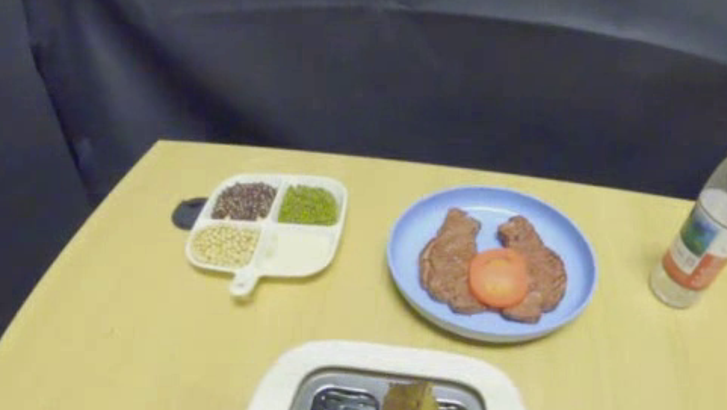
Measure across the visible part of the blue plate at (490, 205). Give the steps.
Physical span ≈ 20.9 cm
Edge pixels: (389, 264), (596, 264)
Span in the image = 596 - 389 = 207 px
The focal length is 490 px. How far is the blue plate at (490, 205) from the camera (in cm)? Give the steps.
Depth = focal length * physical span / span in the image = 490 * 20.9 / 207 = 49.5 cm
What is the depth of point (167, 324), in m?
0.40
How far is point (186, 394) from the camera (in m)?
0.35
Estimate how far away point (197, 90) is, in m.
0.65
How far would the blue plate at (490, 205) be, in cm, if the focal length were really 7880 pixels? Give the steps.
Depth = focal length * physical span / span in the image = 7880 * 20.9 / 207 = 795.6 cm
